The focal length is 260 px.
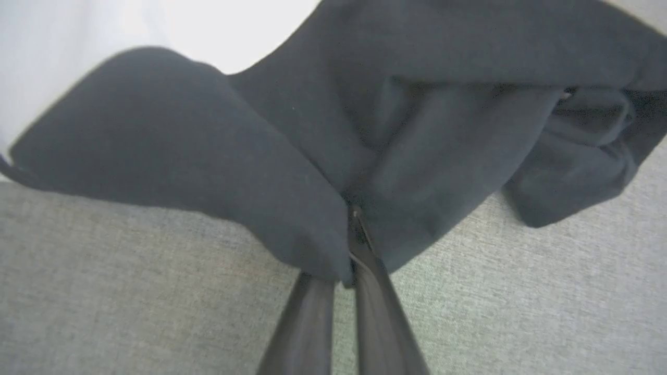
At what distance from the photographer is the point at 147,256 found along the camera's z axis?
9.2 cm

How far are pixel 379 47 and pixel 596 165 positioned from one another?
110 millimetres

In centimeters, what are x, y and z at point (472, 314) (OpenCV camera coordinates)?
(6.0, 5.5, 10.9)

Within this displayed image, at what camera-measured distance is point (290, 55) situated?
105 mm

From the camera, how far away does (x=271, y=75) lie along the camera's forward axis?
10.4cm

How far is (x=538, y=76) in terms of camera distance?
104mm

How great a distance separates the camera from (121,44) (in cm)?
10.4

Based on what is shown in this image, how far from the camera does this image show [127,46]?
4.08 inches

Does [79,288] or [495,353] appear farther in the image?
[495,353]

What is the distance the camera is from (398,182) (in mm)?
105

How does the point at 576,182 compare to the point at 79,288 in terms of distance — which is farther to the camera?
the point at 576,182

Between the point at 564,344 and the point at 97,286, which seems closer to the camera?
the point at 97,286

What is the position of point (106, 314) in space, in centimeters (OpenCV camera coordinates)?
(-8.0, 4.5, 8.7)

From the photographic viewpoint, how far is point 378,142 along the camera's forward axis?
0.354 feet

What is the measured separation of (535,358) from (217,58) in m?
0.193

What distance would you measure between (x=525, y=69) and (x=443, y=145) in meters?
0.046

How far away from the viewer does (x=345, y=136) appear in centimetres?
10.8

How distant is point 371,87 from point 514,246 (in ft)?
0.317

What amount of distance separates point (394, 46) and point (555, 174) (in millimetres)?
91

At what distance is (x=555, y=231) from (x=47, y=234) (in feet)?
0.706

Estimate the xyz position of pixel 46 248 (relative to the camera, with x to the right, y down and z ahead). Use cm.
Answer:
(-10.4, 2.2, 8.8)
